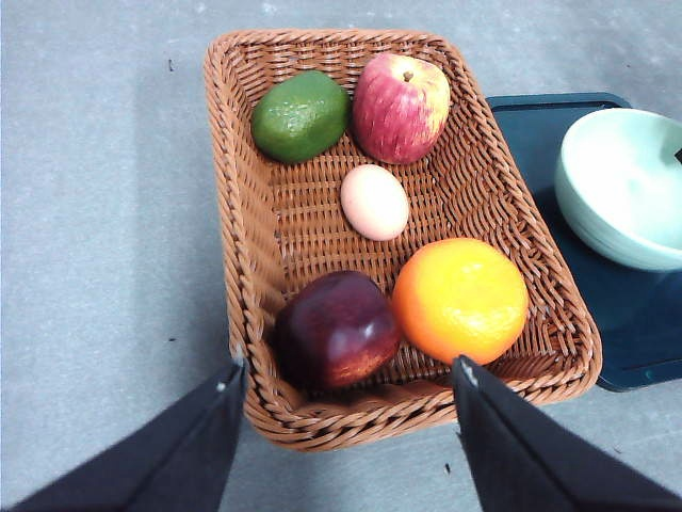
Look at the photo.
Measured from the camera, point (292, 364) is 25.5 cm away.
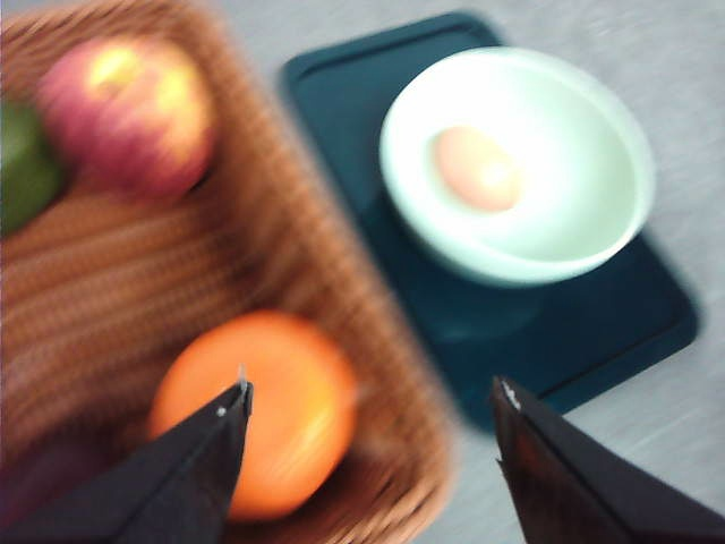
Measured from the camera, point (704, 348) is 30.7 cm away.
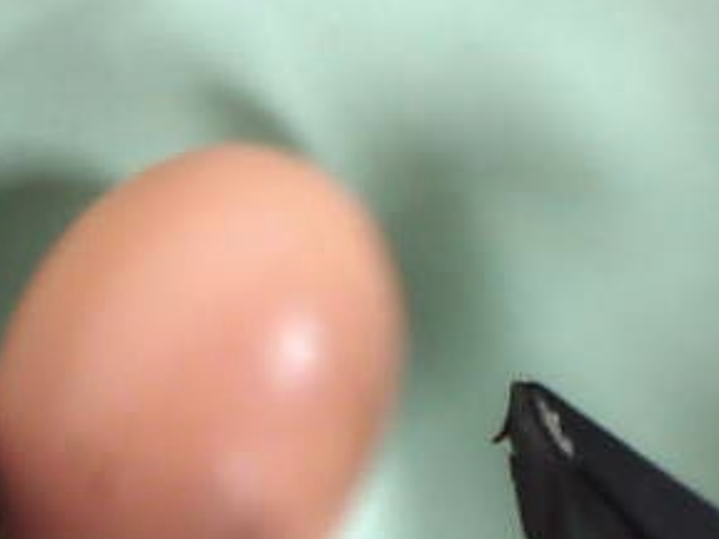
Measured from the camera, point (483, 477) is 15.6 cm away.
